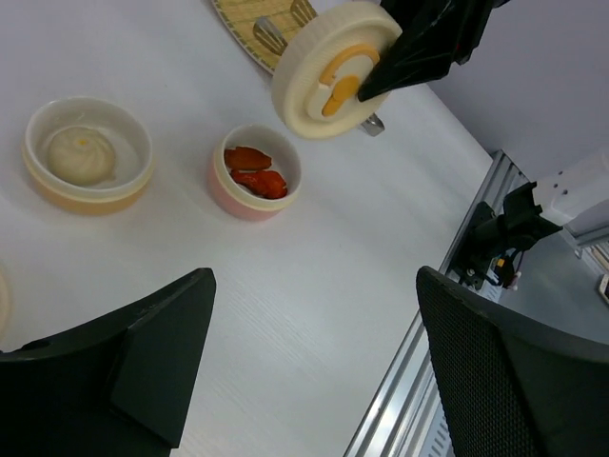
Distance from the claw tips to the sausage bowl at pixel (234,203) is estimated at 306 millimeters.
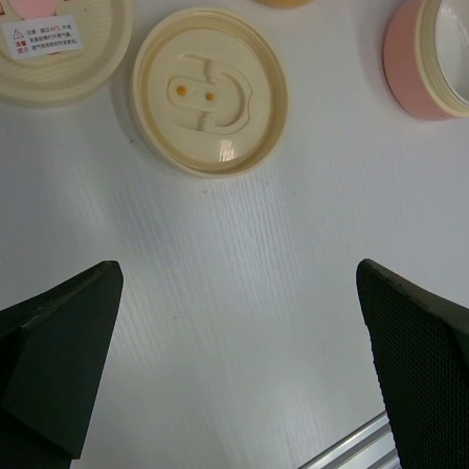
Distance from the claw tips to the small cream lid at pixel (208,90) is estimated at 179 millimeters.
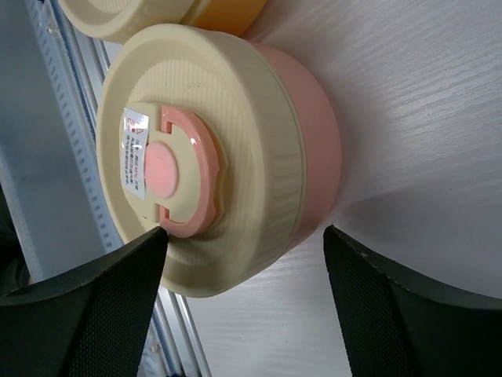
Distance from the claw tips to the pink box at pixel (259,149) is estimated at 61 millimeters.
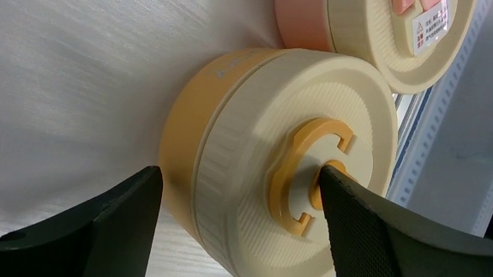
Distance from the claw tips to the yellow box at pixel (256,183) is estimated at 22 millimeters.
